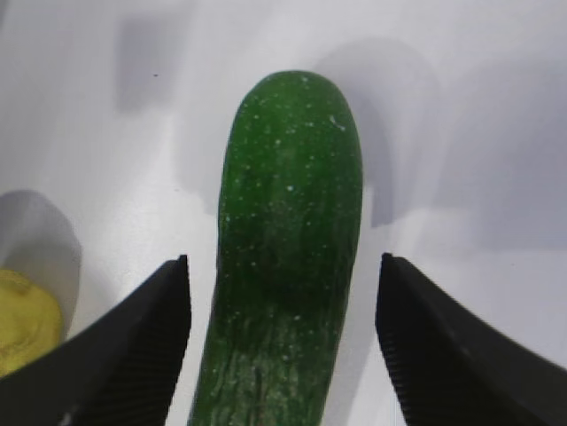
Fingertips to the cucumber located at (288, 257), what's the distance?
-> 0.010 metres
